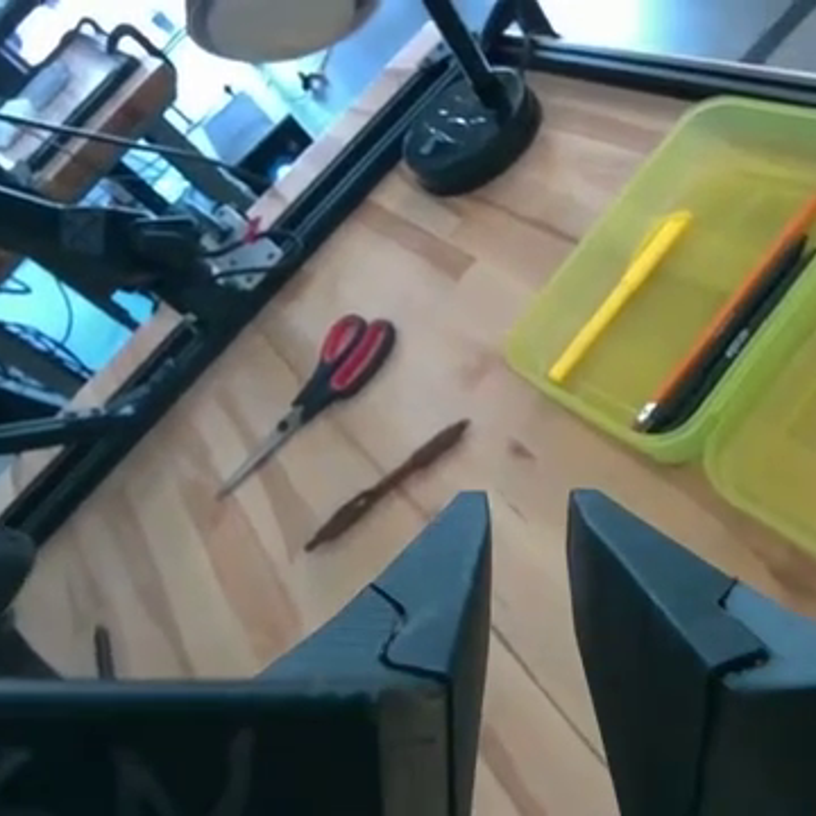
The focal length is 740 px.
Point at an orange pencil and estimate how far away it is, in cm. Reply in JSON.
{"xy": [805, 216], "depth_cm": 42.0}
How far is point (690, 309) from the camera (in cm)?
43.3
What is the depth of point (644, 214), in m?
0.470
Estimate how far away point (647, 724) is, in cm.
7.6
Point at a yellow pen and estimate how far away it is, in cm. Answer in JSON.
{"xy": [669, 230], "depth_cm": 46.0}
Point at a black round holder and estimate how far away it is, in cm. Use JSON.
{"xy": [468, 139], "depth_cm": 62.2}
